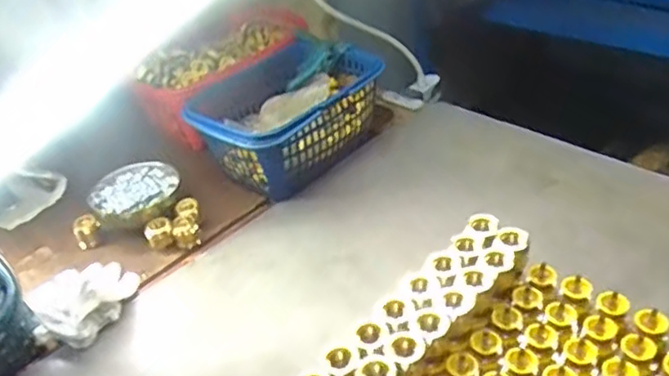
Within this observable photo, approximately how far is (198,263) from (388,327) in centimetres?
27.3

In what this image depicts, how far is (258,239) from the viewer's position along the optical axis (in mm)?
700

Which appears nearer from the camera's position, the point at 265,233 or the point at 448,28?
the point at 265,233

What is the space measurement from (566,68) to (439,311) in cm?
116.6

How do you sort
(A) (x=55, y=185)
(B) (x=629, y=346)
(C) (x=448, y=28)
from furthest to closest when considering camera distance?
(C) (x=448, y=28)
(A) (x=55, y=185)
(B) (x=629, y=346)

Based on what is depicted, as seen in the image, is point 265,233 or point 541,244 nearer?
point 541,244

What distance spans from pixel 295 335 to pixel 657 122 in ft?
4.40

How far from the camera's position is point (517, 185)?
0.74 metres

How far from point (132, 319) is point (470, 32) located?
102.5 cm

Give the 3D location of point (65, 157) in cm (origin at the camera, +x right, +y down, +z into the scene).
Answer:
(-33.5, -3.8, 76.7)

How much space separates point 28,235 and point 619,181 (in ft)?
2.49

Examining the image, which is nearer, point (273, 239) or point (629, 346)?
point (629, 346)

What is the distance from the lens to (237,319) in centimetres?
62.1

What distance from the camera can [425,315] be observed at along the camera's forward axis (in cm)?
50.8

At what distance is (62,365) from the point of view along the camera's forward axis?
0.60 metres

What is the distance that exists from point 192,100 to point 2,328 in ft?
1.19

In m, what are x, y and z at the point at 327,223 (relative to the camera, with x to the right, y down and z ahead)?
(-0.008, 0.040, 0.691)

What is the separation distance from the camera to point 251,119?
81.8cm

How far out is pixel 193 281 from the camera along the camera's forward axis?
0.66 m

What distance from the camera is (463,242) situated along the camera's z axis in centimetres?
57.4

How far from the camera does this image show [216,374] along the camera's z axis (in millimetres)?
589

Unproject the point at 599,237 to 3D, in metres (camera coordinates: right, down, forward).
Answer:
(0.277, 0.052, 0.649)

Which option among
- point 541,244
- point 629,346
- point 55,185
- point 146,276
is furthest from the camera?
point 55,185
